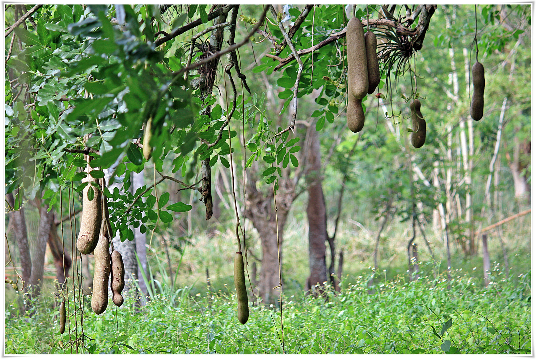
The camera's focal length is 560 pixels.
In this picture, how far from the camera is the bare woody branch at pixel (373, 22) in m?
3.18 meters.
Figure out whether the elongated brown fruit at pixel (101, 272) or pixel (8, 129) is nearer the camera.
The elongated brown fruit at pixel (101, 272).
Of pixel (357, 81) and pixel (139, 78), which sits deeper in the scene?
Pixel (357, 81).
